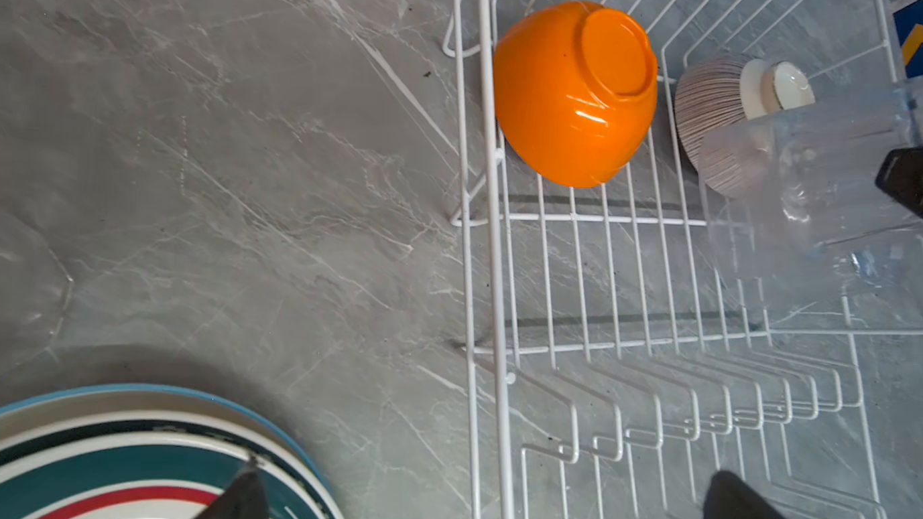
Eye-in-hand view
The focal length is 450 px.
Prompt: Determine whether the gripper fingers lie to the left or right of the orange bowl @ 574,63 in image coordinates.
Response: Left

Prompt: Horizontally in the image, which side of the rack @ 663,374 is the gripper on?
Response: Left

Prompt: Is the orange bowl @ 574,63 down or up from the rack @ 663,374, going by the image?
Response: Up

